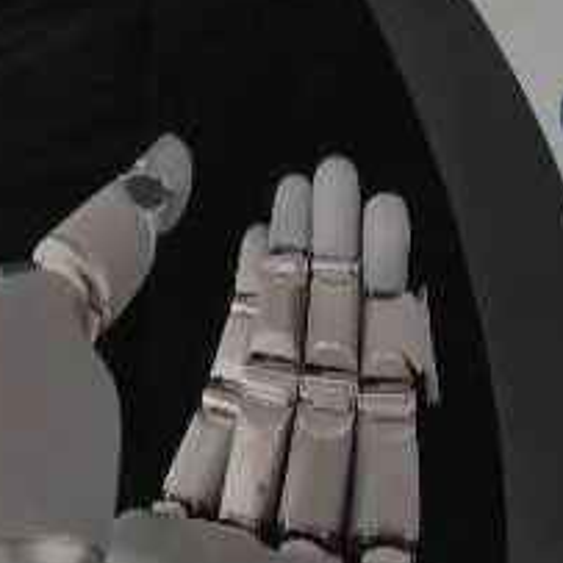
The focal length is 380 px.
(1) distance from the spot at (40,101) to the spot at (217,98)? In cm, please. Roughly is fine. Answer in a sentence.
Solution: In the real scene, the spot at (40,101) and the spot at (217,98) are separated by 46 cm, point to point.
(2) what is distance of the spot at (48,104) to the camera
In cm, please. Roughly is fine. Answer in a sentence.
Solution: The spot at (48,104) appears at a camera distance of 76 cm.
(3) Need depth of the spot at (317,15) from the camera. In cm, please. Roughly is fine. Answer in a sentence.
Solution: The camera is separated from the spot at (317,15) by 79 cm.
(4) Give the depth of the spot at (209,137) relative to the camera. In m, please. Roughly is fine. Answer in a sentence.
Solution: The spot at (209,137) appears at a camera distance of 0.70 m.
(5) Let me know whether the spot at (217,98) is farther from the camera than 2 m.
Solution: no
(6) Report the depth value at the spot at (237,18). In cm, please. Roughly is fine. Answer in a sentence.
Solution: The range from the camera to the spot at (237,18) is 80 cm.
